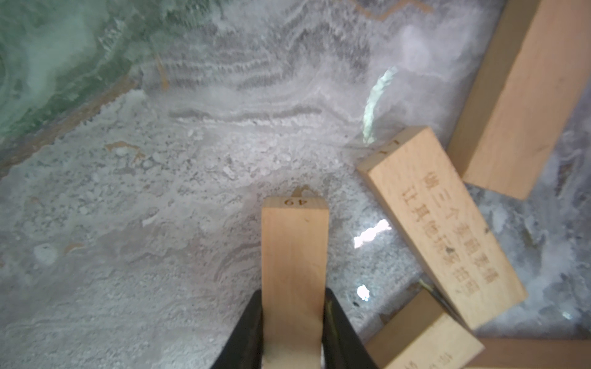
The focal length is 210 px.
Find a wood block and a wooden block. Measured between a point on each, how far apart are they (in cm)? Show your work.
Wood block: at (411, 177), depth ≈ 7.1 cm
Wooden block: at (294, 242), depth ≈ 7.5 cm
Gap in the image plane ≈ 4.5 cm
Depth gap = 7.5 - 7.1 = 0.4 cm
Straight-line distance = √(gap in the image plane² + depth gap²) = √(4.5² + 0.4²) = 4.5 cm
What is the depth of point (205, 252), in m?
0.093
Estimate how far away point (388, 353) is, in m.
0.089
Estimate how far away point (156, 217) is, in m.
0.090
